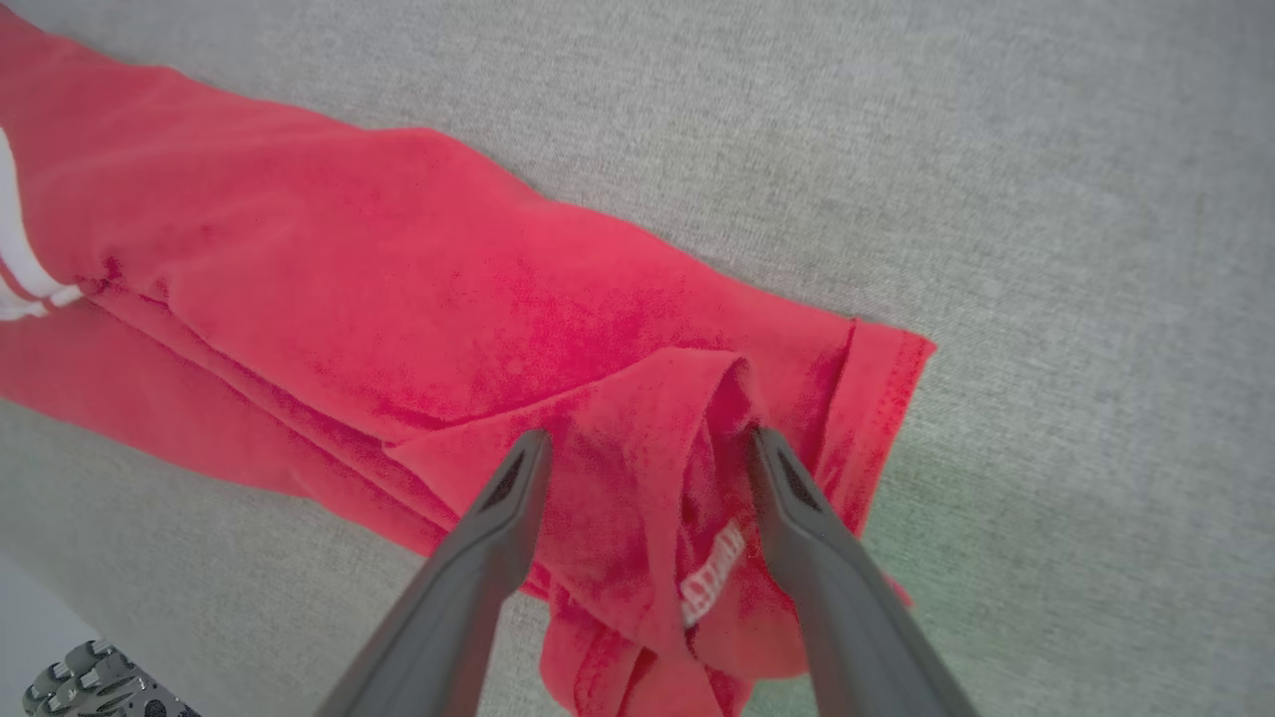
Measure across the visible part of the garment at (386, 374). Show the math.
Actual size ≈ 11.7 cm
Edge pixels: (330, 509), (480, 155)
Apparent size = √((480 - 330)² + (509 - 155)²) = 384 px
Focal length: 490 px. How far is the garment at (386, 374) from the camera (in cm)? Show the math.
Depth = focal length · actual size / apparent size = 490 · 11.7 / 384 = 14.9 cm
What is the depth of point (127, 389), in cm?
16.9
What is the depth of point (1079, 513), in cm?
12.0
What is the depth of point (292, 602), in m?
0.163
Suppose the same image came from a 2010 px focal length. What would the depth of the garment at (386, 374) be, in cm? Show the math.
Depth = focal length · actual size / apparent size = 2010 · 11.7 / 384 = 61.2 cm
